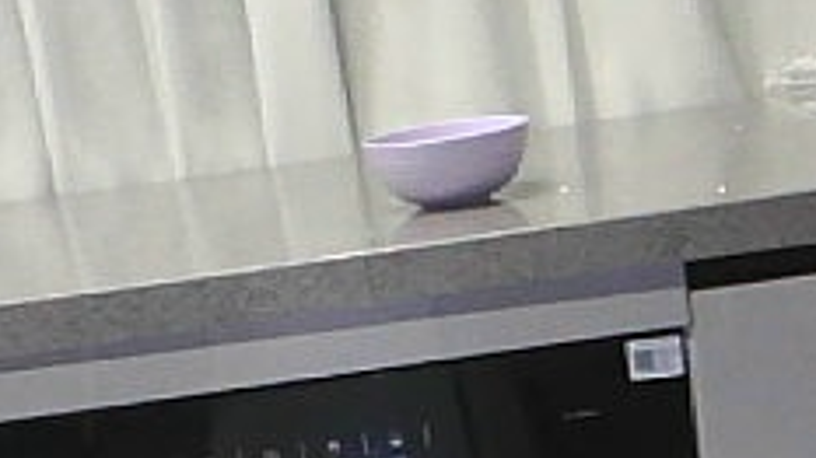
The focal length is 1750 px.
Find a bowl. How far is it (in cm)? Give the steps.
Pixel: (443, 162)
Edge pixels: (379, 173), (521, 153)
Span in the image = √((521 - 379)² + (173 - 153)²) = 143 px
Actual span ≈ 11.0 cm
Distance = focal length · actual span / span in the image = 1750 · 11.0 / 143 = 134.6 cm
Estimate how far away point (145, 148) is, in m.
1.854
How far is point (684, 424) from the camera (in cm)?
128.3
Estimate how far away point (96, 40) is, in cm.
181.0
